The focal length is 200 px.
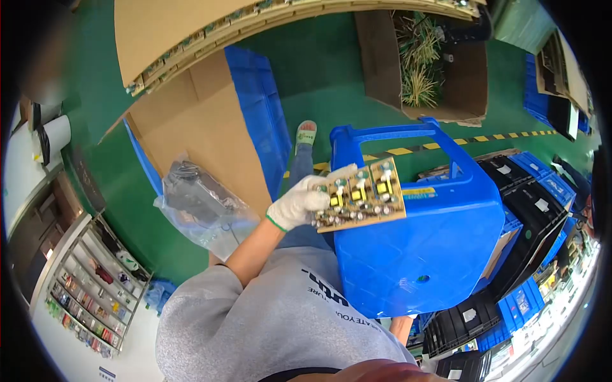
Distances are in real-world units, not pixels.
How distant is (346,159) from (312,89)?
1.897 feet

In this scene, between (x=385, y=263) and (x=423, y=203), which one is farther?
(x=385, y=263)

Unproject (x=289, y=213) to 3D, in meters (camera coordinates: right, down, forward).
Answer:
(-0.025, 0.031, 0.298)

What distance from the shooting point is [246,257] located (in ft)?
1.07

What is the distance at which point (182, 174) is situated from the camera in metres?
0.49

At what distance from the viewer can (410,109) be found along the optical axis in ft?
2.06

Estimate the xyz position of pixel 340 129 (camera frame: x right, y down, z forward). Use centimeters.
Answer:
(11.1, -20.6, 60.9)

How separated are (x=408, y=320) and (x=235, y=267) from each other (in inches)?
15.68

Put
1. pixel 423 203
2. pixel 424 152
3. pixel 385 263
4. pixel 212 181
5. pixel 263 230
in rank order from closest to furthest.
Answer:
1. pixel 423 203
2. pixel 385 263
3. pixel 263 230
4. pixel 212 181
5. pixel 424 152

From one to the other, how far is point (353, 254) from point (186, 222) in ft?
1.80

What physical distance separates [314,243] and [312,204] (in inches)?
10.24

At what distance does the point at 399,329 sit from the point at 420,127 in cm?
52.2

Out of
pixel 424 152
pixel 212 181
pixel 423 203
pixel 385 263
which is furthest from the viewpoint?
pixel 424 152

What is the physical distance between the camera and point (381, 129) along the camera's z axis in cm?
47.1

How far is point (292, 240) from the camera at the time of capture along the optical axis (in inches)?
19.47

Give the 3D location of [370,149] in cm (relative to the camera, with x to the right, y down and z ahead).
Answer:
(35.1, -23.3, 101.4)

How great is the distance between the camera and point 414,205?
0.779 feet

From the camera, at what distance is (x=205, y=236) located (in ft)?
1.94

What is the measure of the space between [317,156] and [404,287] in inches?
30.22

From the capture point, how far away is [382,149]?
1.00 meters

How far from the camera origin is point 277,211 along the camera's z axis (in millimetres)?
314

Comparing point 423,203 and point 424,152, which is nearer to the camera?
point 423,203
